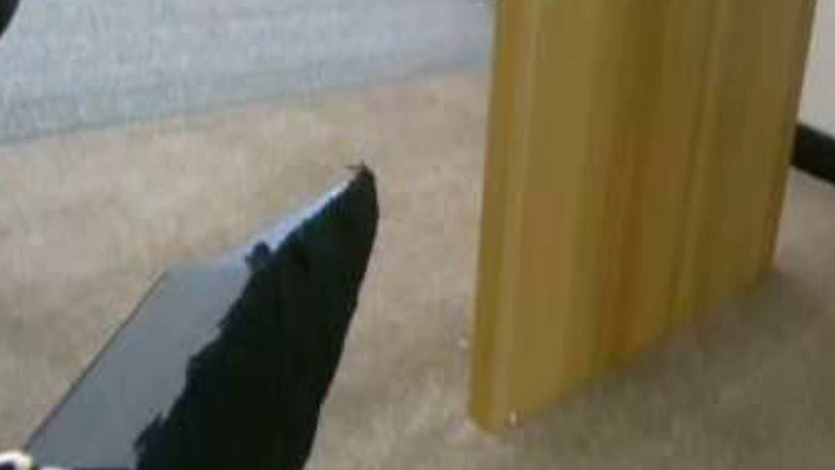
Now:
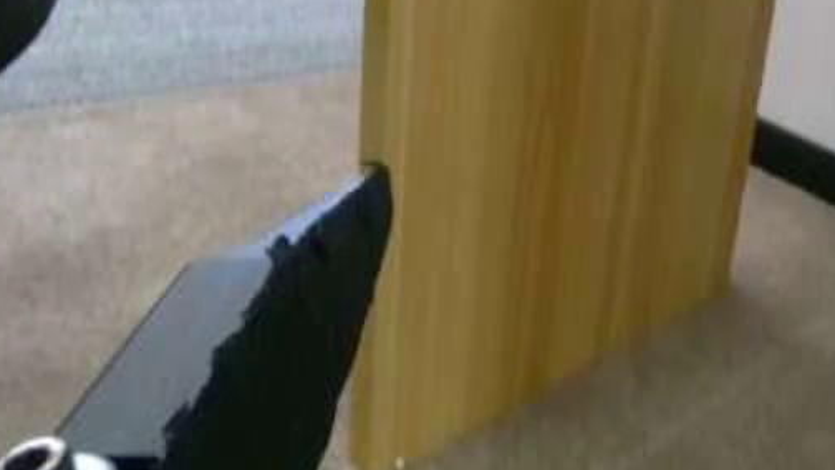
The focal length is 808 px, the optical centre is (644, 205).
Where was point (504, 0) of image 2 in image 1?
[600, 17]
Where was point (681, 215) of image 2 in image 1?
[735, 204]
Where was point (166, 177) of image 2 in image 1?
[262, 182]
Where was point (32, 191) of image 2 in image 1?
[151, 195]
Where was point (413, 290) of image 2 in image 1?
[527, 267]
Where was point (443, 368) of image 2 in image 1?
[547, 335]
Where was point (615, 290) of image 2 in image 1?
[681, 271]
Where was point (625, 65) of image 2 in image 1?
[692, 71]
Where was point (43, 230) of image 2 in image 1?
[169, 229]
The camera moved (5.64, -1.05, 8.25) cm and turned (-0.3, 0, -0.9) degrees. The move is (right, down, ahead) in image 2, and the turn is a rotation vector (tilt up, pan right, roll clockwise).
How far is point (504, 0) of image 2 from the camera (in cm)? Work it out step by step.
Match in image 1: (600, 17)
Lens distortion: small, but non-square pixels can throw off triangulation
Estimated depth ≈ 49.6 cm
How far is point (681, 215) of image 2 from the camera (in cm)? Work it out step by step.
Match in image 1: (735, 204)
Lens distortion: small
With the camera's turn undone = (735, 204) rotated by (0.3, 0, 0.9) degrees = (735, 201)
Parallax in x = 735 − 681 = 54 px
Pixels from centre = 735 − 644 = 91 px
Depth = (focal length × move right − pixels from centre × move ahead) ÷ parallax = (808 × 5.64 − 91 × 8.25) ÷ 54 = (4557.12 − 750.75) ÷ 54 = 3806.37 ÷ 54 = 70.5 cm
